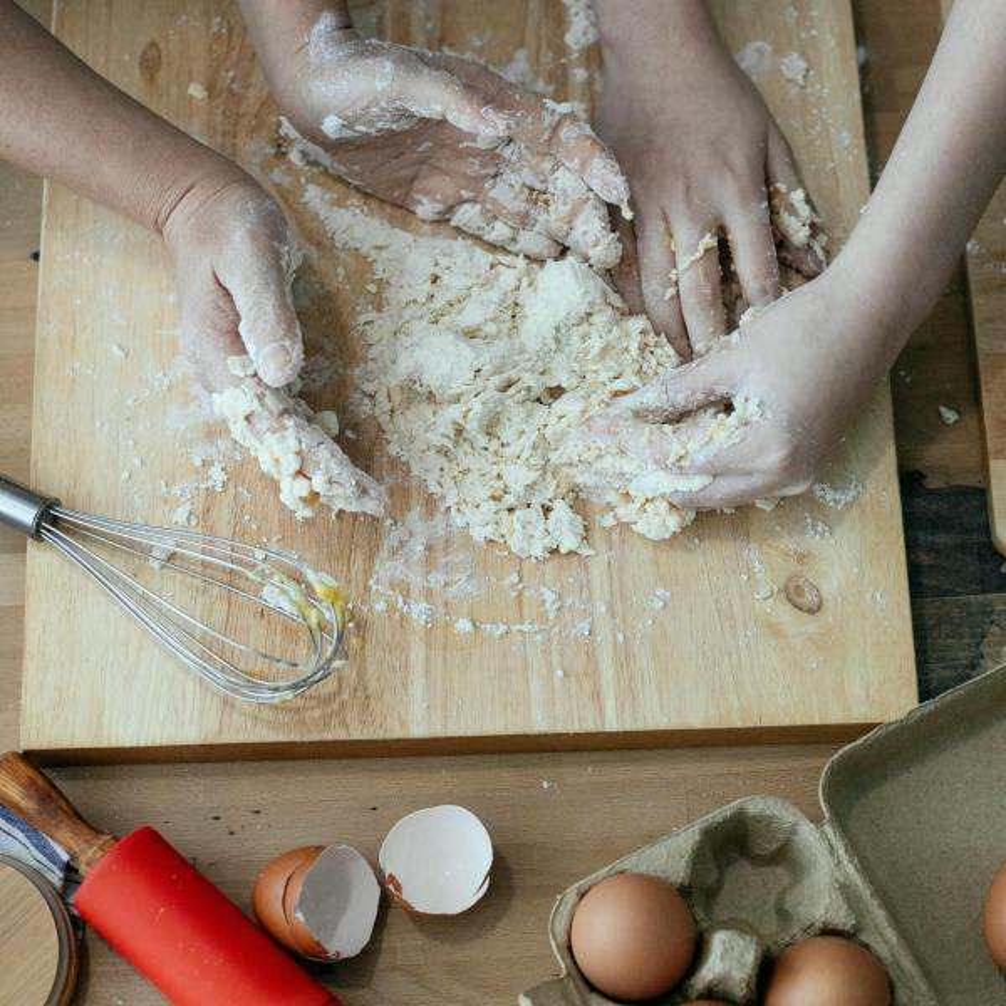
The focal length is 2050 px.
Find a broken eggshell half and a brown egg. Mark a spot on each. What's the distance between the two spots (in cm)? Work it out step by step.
Broken eggshell half: pixel (319, 901), depth ~ 79.4 cm
Brown egg: pixel (632, 936), depth ~ 74.1 cm
Offset in the image plane ~ 11.8 cm
Depth offset = 79.4 - 74.1 = 5.3 cm
Total distance = sqrt(offset in the image plane**2 + depth offset**2) = sqrt(11.8**2 + 5.3**2) = 12.9 cm
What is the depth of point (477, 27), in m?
0.906
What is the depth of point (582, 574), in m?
0.833
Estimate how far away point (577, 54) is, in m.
0.899
